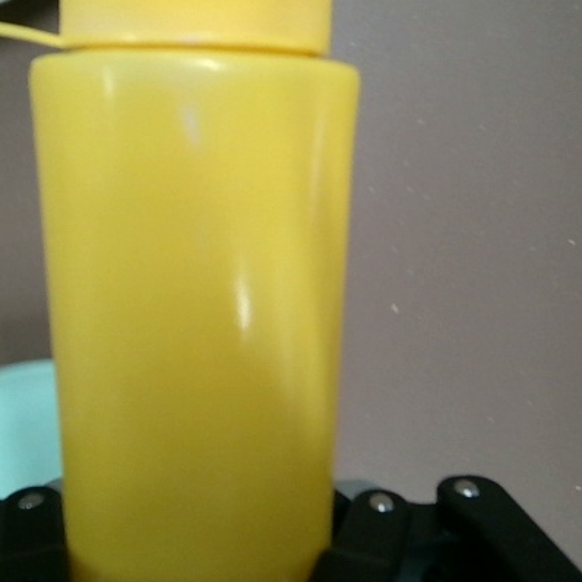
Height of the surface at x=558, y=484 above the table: 0.000 m.
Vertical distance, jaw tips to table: 0.125 m.
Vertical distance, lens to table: 0.288 m.
